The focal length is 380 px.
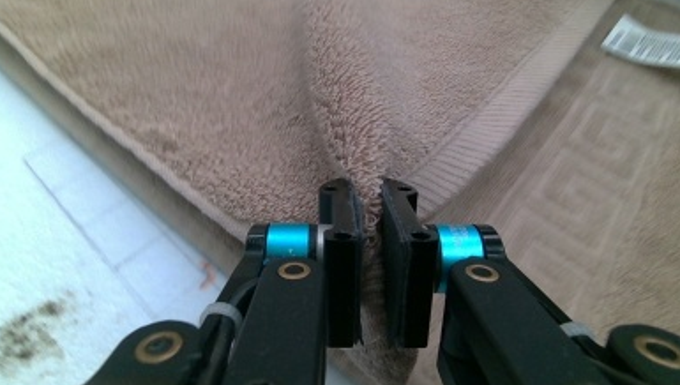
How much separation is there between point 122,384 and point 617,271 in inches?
6.70

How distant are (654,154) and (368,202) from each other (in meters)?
0.17

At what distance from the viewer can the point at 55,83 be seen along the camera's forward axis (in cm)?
16.7

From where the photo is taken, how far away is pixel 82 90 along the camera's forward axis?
16.8 cm

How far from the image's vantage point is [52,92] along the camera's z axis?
0.18m

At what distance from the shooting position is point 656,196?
17.8 centimetres

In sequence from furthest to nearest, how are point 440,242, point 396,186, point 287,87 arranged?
point 287,87 → point 396,186 → point 440,242

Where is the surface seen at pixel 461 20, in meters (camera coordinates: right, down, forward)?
(0.074, -0.105, 0.235)

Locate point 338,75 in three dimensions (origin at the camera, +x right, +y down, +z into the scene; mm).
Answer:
(-1, -48, 156)

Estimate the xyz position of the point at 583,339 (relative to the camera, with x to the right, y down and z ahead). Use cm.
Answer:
(3.9, 2.4, 6.2)

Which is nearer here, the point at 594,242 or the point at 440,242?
the point at 440,242

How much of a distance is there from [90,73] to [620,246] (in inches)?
9.62

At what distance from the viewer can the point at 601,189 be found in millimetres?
177

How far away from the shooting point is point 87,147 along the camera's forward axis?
160mm

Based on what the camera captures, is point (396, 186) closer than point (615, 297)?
Yes

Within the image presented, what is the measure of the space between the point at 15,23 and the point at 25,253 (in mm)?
131

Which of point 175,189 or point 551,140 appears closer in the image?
point 175,189

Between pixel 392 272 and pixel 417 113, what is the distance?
109mm

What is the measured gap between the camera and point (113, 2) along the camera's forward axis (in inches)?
8.13

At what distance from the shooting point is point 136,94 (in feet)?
0.56

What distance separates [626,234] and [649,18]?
193mm

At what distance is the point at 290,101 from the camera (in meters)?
0.18

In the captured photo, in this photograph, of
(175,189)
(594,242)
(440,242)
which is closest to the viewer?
(440,242)
